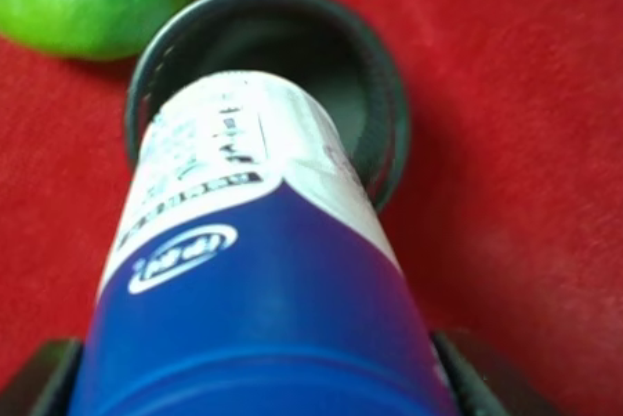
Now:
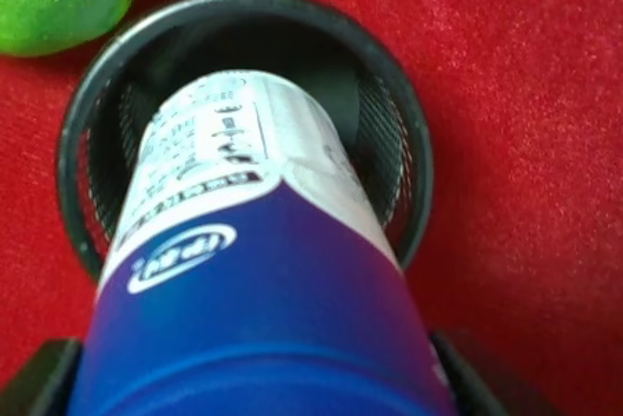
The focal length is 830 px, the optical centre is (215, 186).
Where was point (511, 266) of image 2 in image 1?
[500, 244]
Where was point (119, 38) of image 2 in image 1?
[169, 21]
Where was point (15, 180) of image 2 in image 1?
[84, 172]
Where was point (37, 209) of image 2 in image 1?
[101, 197]
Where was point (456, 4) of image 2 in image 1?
[440, 23]
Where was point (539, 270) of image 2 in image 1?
[524, 247]
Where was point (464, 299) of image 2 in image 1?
[461, 273]
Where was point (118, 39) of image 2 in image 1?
[168, 22]
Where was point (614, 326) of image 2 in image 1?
[593, 298]
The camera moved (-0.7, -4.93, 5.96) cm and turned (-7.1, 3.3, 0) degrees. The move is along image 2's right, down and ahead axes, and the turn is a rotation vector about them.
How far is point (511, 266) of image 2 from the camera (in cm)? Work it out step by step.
In image 1: (500, 244)
Lens distortion: small
Without the rotation = (500, 244) rotated by (7.1, -3.3, 0) degrees = (447, 141)
Parallax in y = 141 − 266 = -125 px
Pixels from centre = 141 − 186 = -45 px
Depth = (focal length × move down − pixels from centre × move ahead) / parallax = (830 × (-4.93) − (-45) × 5.96) / (-125) = (-4091.9 − (-268.2)) / (-125) = -3823.7 / (-125) = 30.6 cm
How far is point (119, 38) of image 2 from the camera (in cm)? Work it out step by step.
In image 1: (169, 21)
Lens distortion: small
Without the rotation = (169, 21) rotated by (7.1, -3.3, 0) degrees = (118, -90)
Parallax in y = -90 − 38 = -128 px
Pixels from centre = -90 − 186 = -276 px
Depth = (focal length × move down − pixels from centre × move ahead) / parallax = (830 × (-4.93) − (-276) × 5.96) / (-128) = (-4091.9 − (-1644.96)) / (-128) = -2446.94 / (-128) = 19.1 cm
